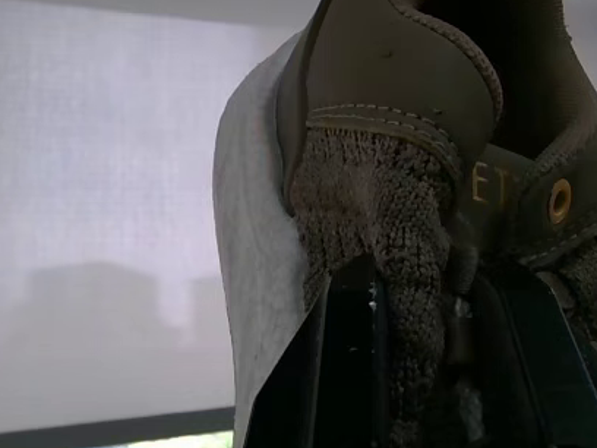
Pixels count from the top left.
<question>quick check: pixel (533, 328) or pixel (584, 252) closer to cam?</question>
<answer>pixel (533, 328)</answer>
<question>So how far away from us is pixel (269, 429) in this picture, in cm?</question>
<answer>6.6 cm</answer>
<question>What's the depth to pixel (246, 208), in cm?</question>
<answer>12.5 cm</answer>
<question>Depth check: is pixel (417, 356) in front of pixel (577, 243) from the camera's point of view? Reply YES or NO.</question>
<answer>YES</answer>
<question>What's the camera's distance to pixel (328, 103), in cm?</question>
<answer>10.1 cm</answer>
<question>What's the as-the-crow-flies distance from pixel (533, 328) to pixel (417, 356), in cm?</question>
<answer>1.6 cm</answer>
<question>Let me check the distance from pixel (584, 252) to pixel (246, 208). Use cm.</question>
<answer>7.0 cm</answer>
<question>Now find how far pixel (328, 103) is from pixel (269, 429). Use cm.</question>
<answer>5.7 cm</answer>
